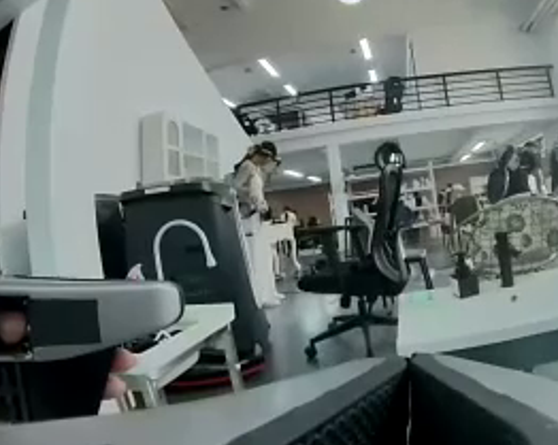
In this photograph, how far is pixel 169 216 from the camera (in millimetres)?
1700

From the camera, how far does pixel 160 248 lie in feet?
5.54

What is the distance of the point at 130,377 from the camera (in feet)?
2.84

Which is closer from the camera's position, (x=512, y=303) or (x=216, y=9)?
(x=512, y=303)

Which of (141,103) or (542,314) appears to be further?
(141,103)

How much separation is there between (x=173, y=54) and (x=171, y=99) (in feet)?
1.87

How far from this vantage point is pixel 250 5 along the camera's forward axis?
6.42 meters

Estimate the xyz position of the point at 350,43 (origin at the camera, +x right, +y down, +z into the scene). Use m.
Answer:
(1.245, -3.678, 5.994)

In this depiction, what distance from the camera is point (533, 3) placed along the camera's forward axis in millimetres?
4356

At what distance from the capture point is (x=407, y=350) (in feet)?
2.02

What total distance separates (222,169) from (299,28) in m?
4.06

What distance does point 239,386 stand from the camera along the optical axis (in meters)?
1.22

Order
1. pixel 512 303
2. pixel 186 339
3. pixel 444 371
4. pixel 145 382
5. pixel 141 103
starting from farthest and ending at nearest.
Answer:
pixel 141 103 > pixel 186 339 > pixel 145 382 > pixel 512 303 > pixel 444 371

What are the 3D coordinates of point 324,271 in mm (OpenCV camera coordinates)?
(231, 260, 1714)

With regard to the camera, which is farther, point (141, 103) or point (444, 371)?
point (141, 103)

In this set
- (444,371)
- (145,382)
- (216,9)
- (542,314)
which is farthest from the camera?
(216,9)

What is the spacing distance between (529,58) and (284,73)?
537.9 cm

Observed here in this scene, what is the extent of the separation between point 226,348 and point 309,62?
6609 millimetres

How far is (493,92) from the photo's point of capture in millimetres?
5192

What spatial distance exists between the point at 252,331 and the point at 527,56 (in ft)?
23.59

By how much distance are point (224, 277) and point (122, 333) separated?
157.1cm

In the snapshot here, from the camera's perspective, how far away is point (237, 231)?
1941mm

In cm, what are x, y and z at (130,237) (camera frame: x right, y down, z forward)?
(-76.0, 8.0, 173.2)
